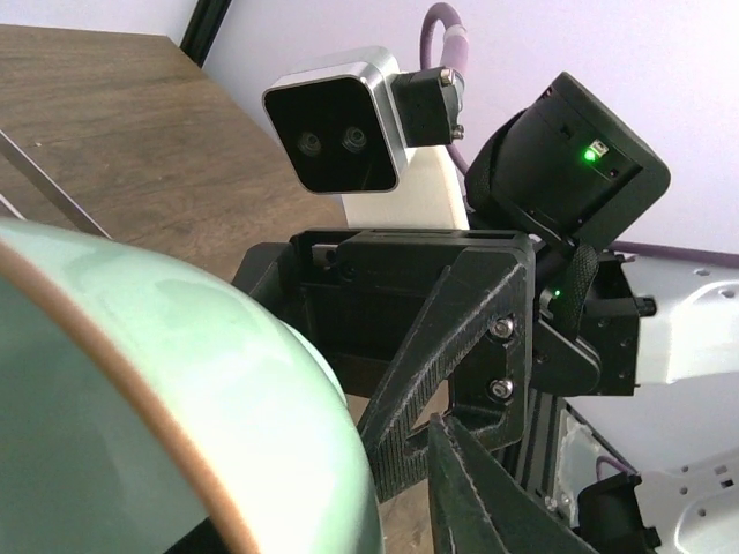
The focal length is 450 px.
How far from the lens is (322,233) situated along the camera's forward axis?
18.8 cm

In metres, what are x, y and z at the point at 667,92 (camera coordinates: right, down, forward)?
(0.334, -0.214, 0.509)

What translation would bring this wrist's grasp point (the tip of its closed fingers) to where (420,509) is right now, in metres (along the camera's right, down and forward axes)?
(0.042, 0.175, 0.317)

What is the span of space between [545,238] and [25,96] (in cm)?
49.6

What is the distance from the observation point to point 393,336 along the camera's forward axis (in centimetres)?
17.4

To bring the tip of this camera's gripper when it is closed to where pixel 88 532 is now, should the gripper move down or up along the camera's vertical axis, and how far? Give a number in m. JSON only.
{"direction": "down", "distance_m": 0.019}

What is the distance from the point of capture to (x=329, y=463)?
0.065 metres

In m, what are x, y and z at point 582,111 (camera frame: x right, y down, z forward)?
(0.087, -0.071, 0.186)

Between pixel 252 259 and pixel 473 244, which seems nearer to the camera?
pixel 473 244

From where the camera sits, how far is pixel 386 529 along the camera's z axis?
37.9 centimetres

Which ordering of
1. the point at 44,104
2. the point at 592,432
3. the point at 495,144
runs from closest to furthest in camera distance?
the point at 495,144 < the point at 44,104 < the point at 592,432

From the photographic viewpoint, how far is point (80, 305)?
4.8cm

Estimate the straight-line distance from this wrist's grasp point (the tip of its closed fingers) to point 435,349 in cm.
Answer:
2.9

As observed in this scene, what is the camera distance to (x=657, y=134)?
52.7 centimetres

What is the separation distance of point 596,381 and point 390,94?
18.0cm

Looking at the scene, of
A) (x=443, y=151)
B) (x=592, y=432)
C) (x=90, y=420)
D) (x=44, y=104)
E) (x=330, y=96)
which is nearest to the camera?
(x=90, y=420)

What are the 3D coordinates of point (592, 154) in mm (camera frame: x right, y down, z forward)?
(92, -54, 190)

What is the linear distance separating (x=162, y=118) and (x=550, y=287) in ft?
1.640

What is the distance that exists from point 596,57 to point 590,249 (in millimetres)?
421

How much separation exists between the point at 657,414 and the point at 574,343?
0.565m

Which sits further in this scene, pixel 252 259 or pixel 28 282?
pixel 252 259

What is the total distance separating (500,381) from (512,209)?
9.8 cm

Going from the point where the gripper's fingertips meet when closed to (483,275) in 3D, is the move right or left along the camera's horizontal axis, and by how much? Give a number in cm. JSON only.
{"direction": "right", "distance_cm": 3.1}

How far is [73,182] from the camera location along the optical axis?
0.403m

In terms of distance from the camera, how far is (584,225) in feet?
0.687

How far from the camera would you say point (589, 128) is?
18.7 centimetres

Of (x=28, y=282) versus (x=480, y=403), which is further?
(x=480, y=403)
